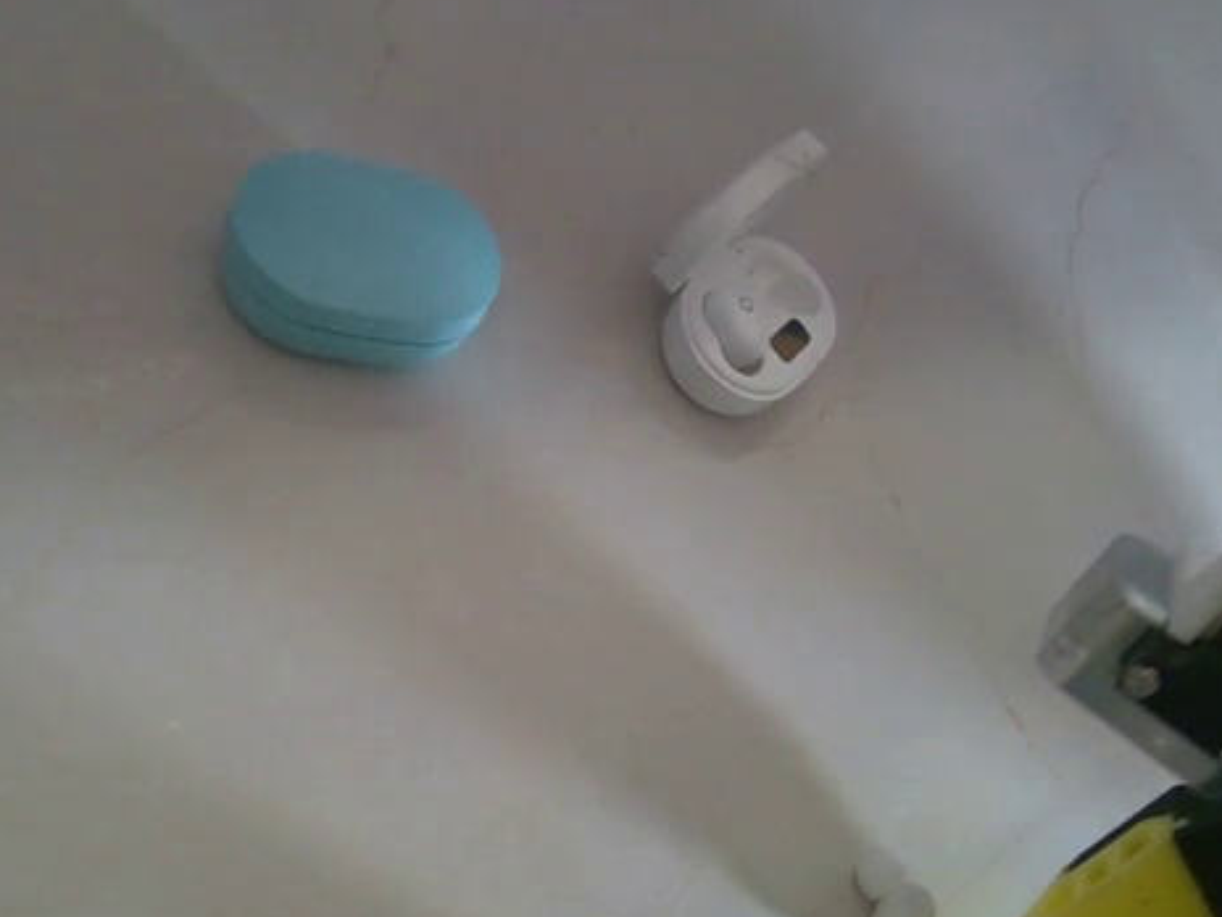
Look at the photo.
For a two-finger grasp, how wide is the blue charging case at <359, 262> in inches? approx. 2.2 inches
Quick check: how far is the blue charging case at <359, 262> from the white charging case at <780, 296> in inches? approx. 4.9 inches
Which is closest to the camera between the white charging case at <780, 296> and the blue charging case at <359, 262>? the blue charging case
